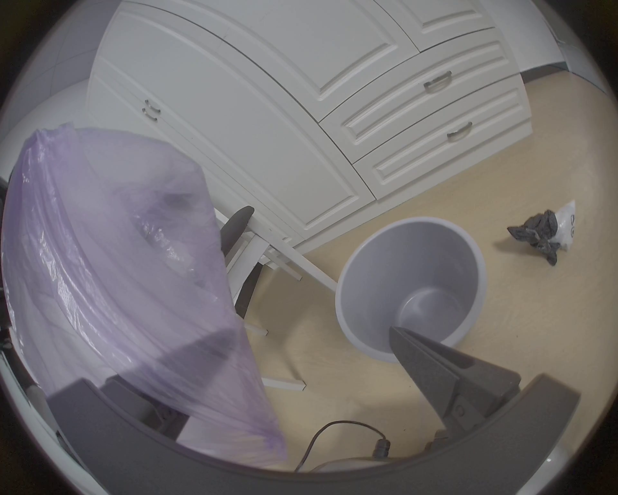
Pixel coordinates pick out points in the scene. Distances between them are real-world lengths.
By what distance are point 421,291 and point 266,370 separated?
66.7cm

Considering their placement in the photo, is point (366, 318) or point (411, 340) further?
point (366, 318)

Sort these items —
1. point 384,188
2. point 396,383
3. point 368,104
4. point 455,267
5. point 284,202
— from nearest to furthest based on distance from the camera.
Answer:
1. point 455,267
2. point 396,383
3. point 368,104
4. point 384,188
5. point 284,202

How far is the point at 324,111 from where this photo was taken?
1.409 ft

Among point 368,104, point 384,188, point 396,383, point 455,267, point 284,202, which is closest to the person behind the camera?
point 455,267

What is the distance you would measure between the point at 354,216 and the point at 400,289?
0.43m

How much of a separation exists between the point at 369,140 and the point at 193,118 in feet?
2.15

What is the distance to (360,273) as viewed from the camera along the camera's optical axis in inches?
12.61

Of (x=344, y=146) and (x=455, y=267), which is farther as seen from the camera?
(x=344, y=146)

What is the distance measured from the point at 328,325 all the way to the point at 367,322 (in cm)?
28.4

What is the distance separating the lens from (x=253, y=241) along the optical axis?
0.35 meters

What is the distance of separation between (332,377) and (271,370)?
310 mm

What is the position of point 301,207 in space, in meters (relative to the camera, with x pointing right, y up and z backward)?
(-0.032, 0.177, -0.716)

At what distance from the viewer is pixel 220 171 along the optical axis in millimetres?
625

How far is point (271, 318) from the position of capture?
2.643ft

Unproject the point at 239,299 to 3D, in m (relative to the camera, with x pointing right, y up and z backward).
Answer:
(-0.475, -0.347, -1.062)

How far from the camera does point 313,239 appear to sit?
0.86 meters

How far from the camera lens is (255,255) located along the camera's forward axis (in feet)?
1.15

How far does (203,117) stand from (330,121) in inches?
18.39

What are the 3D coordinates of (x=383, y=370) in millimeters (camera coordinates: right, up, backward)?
(185, -303, -337)

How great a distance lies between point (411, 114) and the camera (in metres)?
0.38

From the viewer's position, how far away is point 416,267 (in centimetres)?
32.3

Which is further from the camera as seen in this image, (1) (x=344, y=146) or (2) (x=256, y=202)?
(2) (x=256, y=202)
